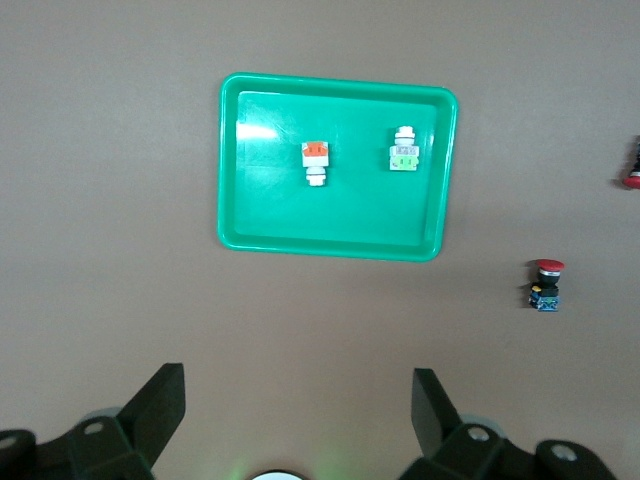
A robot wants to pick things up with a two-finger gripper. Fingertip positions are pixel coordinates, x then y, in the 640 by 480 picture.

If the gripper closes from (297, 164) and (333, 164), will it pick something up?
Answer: Yes

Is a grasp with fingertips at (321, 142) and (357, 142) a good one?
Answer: No

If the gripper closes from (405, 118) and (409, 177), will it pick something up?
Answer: Yes

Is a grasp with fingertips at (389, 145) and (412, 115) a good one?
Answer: No

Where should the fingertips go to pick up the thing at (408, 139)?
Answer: [[382, 147], [421, 149]]

